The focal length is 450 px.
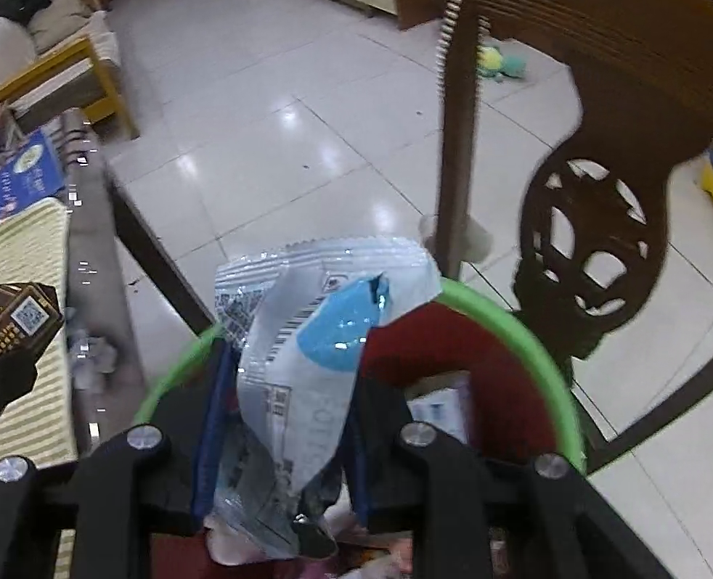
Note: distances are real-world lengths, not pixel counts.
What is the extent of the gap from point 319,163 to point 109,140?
1.207 meters

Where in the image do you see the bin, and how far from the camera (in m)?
[517, 389], 0.234 m

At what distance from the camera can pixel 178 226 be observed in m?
1.478

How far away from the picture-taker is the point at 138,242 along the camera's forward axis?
84.3 cm

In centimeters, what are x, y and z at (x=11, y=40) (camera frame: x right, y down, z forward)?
(-209.1, -151.7, 181.6)

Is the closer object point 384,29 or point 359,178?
point 359,178

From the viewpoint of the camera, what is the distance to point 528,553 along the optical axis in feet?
0.207

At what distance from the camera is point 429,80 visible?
1.785 m

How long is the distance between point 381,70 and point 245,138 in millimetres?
719

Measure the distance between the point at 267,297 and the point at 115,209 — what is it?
0.792 meters

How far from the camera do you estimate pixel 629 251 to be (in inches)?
13.13

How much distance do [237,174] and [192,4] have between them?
8.889 ft

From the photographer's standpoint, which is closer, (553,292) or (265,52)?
(553,292)

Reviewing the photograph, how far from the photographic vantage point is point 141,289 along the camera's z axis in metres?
1.332

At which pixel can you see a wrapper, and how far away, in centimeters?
(314, 364), 9.1 centimeters

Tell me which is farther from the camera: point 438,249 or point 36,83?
point 36,83

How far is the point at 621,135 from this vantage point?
11.56 inches

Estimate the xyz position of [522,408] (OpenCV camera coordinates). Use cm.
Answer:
(9.4, 6.8, 23.3)

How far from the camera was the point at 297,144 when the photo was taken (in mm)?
1649
